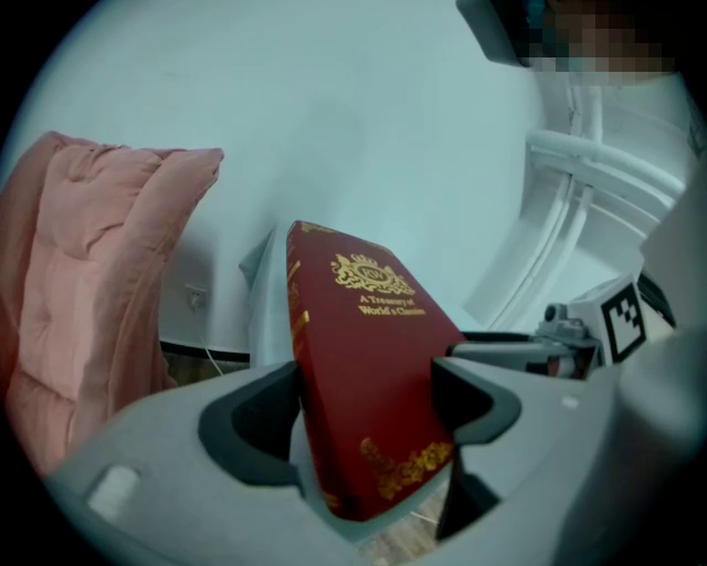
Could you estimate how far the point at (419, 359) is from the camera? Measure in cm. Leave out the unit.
10.9
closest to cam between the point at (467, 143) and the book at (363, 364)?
book at (363, 364)
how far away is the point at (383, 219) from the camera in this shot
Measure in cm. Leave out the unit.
63.5
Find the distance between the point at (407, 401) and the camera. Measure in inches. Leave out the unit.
3.3
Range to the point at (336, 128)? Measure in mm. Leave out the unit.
398
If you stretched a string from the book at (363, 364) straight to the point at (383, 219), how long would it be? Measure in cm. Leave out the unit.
62.7
